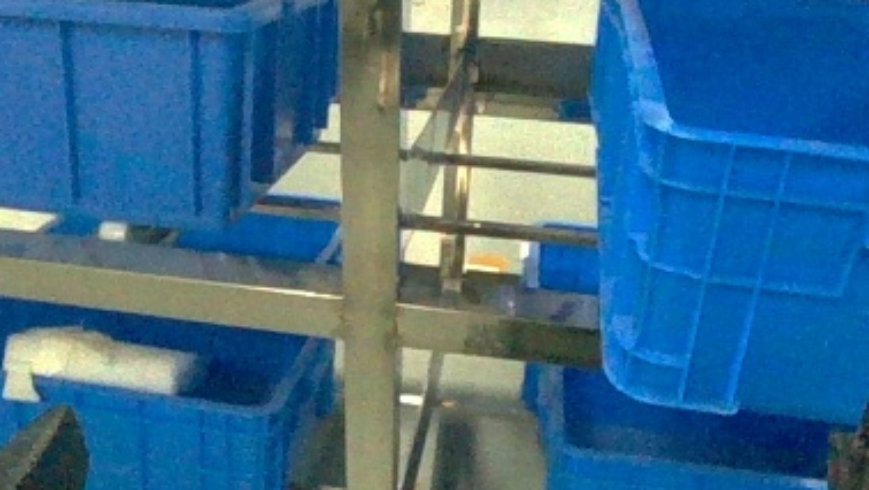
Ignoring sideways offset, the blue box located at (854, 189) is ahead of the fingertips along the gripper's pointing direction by 30.5 cm.
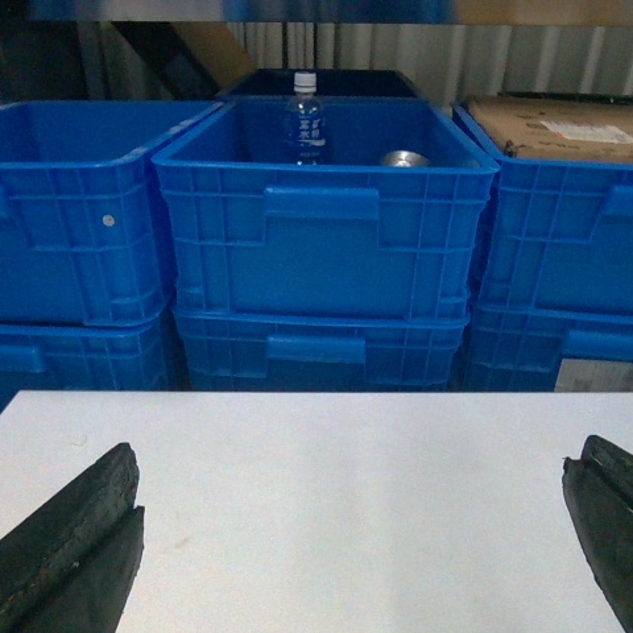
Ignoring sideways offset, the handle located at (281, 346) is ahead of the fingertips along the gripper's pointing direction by 38.9 cm.
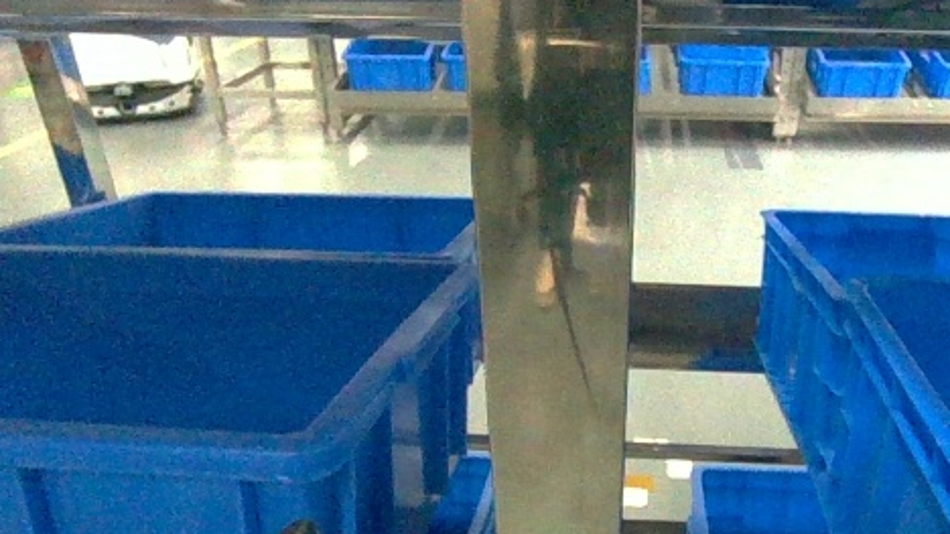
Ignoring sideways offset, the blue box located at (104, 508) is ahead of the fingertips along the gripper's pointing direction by 20.0 cm.
